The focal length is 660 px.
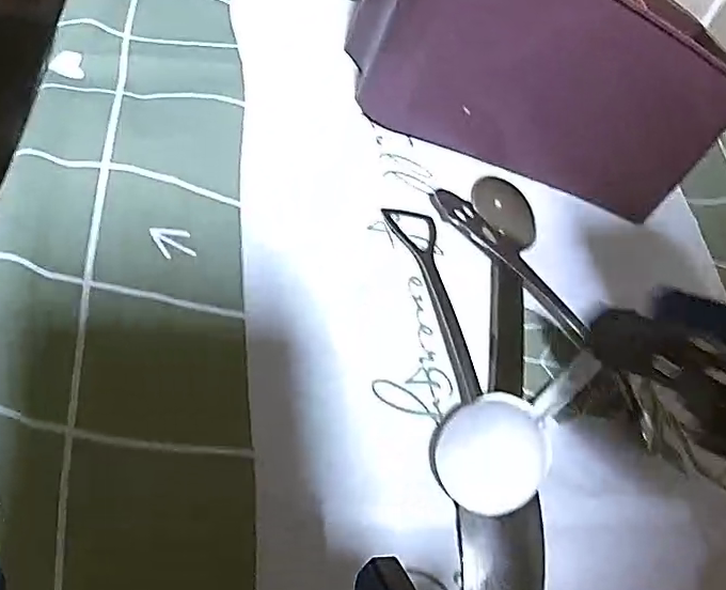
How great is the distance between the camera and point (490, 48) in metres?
0.261

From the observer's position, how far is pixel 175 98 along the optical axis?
24.0 cm

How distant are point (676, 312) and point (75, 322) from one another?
0.217 m

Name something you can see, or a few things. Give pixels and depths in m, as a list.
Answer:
- cloth (132, 330): 0.175 m
- purple holder (538, 84): 0.276 m
- small round measuring scoop (492, 455): 0.192 m

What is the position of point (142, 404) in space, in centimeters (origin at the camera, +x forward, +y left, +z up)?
(16.3, 5.7, -2.9)

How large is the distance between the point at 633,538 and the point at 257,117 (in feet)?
0.699

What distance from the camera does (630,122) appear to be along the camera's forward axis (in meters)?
0.292

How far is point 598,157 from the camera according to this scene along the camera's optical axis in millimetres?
309

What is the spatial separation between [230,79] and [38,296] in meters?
0.138

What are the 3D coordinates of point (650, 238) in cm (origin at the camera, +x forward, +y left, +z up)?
(34.6, -16.5, 3.5)

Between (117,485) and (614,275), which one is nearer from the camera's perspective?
(117,485)

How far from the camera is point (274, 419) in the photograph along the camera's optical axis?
181 mm

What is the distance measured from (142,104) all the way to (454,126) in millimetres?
138

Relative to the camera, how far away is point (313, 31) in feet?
1.047

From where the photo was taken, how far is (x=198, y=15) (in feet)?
0.939

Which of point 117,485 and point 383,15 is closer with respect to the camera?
point 117,485

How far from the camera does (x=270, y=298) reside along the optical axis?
8.13 inches

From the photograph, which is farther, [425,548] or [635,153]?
[635,153]
